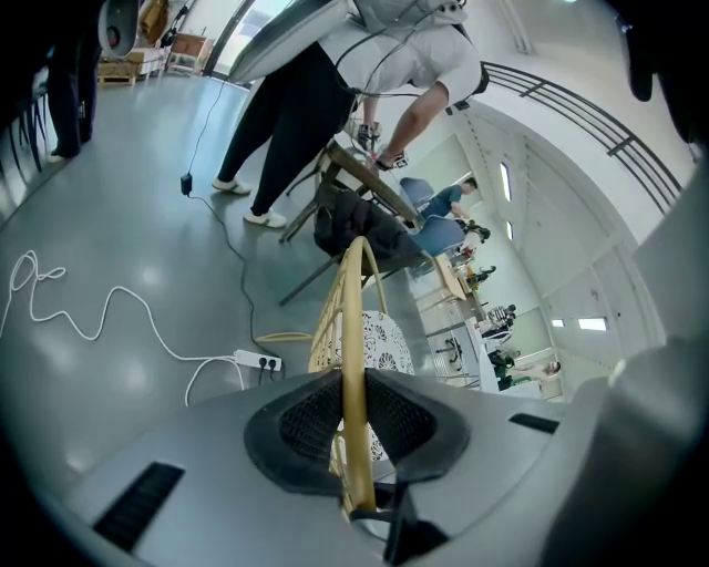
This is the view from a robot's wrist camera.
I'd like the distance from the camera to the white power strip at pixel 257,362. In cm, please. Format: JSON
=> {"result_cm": 62.1}
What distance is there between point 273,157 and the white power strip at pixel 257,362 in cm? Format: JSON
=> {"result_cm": 87.5}
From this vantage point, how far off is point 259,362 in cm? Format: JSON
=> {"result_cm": 62.6}
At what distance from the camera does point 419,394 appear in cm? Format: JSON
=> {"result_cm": 6.4}
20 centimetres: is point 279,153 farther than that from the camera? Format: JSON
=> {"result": true}
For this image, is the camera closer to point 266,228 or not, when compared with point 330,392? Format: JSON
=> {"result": false}
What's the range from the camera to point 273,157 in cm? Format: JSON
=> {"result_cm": 56.5}
